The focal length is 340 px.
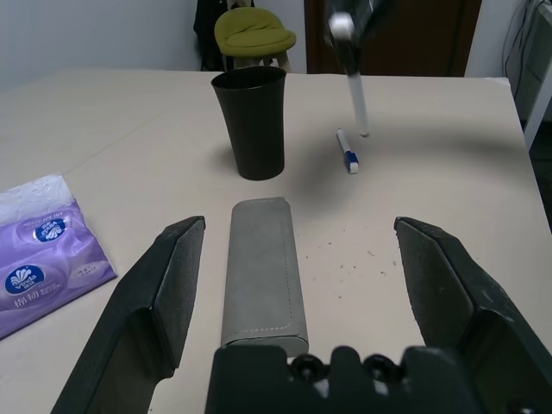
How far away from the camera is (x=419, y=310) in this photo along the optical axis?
102 mm

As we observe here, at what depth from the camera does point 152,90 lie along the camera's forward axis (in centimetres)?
77.6

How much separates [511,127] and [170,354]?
1.707 feet

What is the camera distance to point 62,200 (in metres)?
0.293

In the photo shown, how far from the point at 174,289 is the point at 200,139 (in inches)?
18.26

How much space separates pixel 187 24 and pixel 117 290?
101.39 inches

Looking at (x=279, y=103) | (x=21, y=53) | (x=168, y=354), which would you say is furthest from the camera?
(x=21, y=53)

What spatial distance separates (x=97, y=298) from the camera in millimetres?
291

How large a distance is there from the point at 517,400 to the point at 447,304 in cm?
2.5

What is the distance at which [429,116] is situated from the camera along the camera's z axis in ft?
1.656

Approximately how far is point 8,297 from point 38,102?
28.84 inches

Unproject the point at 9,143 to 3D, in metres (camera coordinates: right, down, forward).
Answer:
(-0.478, -0.117, 0.601)

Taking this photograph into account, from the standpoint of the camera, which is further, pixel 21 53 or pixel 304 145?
pixel 21 53

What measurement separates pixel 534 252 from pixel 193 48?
2.502 m

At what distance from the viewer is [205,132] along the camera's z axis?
21.49 inches

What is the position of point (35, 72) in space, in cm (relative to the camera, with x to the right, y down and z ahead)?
(-102.7, -58.8, 143.6)

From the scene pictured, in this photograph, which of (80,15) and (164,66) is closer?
(80,15)

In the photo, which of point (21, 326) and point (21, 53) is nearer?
point (21, 326)

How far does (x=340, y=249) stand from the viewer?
0.306 m

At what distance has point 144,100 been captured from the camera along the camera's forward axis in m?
0.716

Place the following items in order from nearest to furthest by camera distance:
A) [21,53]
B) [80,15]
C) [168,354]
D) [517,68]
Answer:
[168,354]
[21,53]
[80,15]
[517,68]

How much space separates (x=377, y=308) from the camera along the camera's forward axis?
0.253 meters

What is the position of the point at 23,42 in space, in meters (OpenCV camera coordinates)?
(-1.033, -0.683, 1.378)
